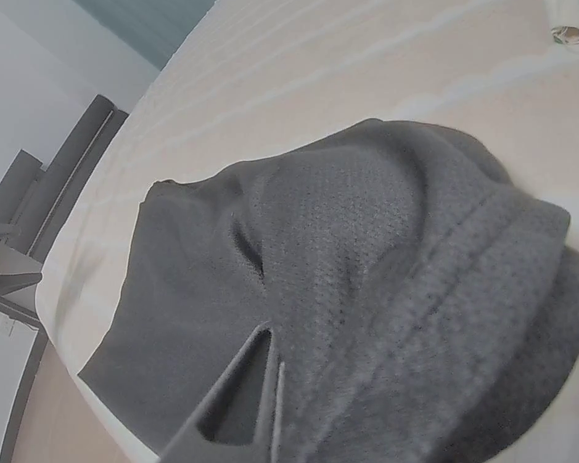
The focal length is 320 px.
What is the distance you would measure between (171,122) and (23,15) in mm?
2242

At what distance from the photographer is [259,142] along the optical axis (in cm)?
25.2

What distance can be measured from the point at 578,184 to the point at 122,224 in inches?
18.01

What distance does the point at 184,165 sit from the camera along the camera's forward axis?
0.343 m

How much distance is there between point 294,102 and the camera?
24.5cm

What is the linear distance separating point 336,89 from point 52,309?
581mm

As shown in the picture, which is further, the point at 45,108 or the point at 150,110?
the point at 45,108

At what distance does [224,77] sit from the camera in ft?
1.314

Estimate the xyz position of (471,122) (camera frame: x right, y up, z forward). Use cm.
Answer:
(8.5, 4.7, 13.0)

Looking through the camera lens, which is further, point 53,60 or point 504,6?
point 53,60

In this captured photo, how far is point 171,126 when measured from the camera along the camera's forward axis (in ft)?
1.527

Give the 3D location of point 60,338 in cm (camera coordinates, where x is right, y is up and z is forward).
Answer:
(-32.0, -16.6, 39.8)

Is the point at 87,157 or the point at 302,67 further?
the point at 87,157

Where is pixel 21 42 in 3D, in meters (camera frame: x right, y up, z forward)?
(-1.833, 1.154, 1.496)

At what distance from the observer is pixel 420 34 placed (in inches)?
6.97

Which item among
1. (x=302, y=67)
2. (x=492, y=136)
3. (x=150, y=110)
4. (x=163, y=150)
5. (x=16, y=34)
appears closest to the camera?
(x=492, y=136)

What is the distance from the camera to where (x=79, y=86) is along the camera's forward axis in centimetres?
183.6

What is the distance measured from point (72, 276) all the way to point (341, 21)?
0.542m

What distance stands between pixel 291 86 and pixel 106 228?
14.30 inches

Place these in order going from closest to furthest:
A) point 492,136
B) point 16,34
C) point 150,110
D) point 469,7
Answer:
point 492,136, point 469,7, point 150,110, point 16,34

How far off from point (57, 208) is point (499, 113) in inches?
91.07

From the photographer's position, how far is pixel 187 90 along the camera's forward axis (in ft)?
1.682

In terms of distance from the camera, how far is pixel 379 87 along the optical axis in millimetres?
183
